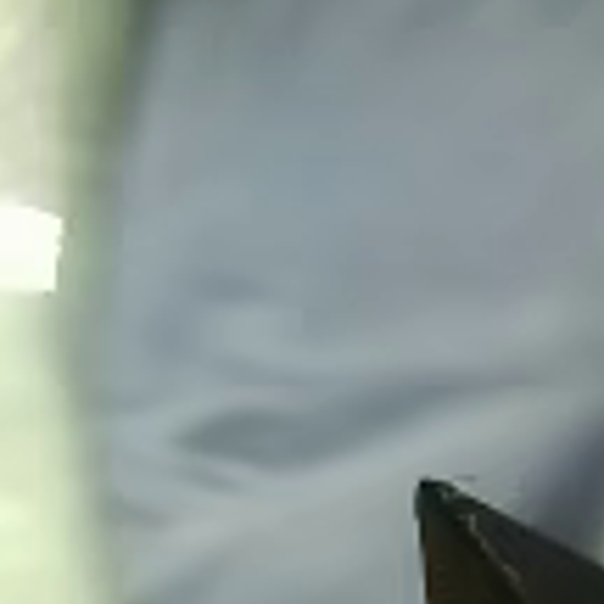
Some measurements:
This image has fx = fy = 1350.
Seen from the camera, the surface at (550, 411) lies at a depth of 353 mm.
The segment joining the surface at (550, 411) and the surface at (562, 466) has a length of 38 mm.
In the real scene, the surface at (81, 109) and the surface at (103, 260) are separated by 33 mm, point to point.
